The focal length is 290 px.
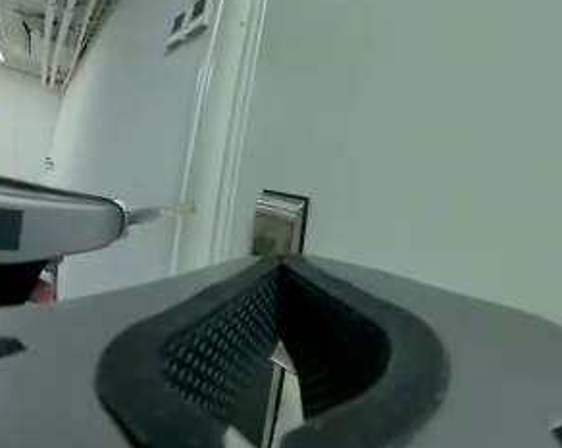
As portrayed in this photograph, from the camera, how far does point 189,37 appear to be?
1.689ft

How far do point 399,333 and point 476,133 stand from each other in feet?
0.585

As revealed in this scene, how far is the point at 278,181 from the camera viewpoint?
32.8cm

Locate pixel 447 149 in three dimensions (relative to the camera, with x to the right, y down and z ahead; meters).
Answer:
(0.126, -0.049, 0.196)

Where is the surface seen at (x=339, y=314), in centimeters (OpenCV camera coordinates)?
(1.7, 2.7, 8.8)

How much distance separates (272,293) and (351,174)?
17.7 centimetres

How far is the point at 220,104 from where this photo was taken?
39.1 centimetres

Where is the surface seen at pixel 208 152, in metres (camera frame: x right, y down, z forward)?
(-0.105, -0.099, 0.406)

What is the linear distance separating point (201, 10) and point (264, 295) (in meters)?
0.592

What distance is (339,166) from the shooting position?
0.881ft

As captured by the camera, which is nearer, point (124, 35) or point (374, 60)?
point (374, 60)

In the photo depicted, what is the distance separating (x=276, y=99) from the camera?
1.074 feet

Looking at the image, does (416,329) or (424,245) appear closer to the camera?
(416,329)

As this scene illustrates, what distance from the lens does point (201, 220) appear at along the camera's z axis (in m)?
0.418

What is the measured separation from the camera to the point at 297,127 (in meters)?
0.305

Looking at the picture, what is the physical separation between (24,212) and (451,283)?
0.258 metres

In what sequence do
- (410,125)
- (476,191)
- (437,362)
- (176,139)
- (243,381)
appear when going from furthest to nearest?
(176,139)
(410,125)
(476,191)
(243,381)
(437,362)

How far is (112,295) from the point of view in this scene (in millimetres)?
84

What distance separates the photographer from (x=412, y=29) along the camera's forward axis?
0.654 ft

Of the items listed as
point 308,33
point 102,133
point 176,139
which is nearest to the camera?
point 308,33

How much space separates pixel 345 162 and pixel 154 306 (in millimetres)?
220

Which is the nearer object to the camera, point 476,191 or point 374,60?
point 476,191
